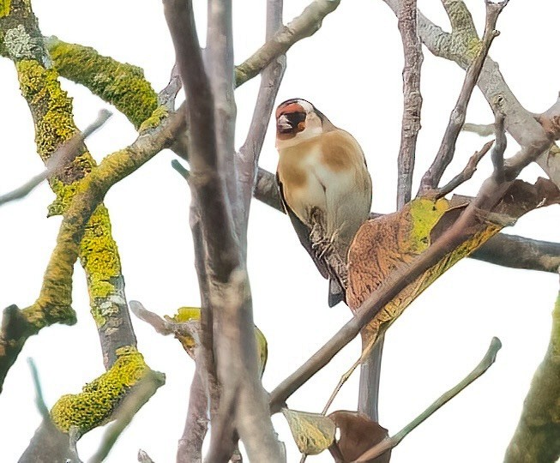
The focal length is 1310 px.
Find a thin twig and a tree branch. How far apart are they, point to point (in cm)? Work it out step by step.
Thin twig: at (435, 405), depth ≈ 70.0 cm
Tree branch: at (419, 267), depth ≈ 67.1 cm
Difference across the image ≈ 7.6 cm
Depth difference = 70.0 - 67.1 = 2.9 cm
Straight-line distance = √(difference across the image² + depth difference²) = √(7.6² + 2.9²) = 8.1 cm
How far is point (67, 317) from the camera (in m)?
0.659
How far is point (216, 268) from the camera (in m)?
0.592
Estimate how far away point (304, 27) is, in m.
0.730
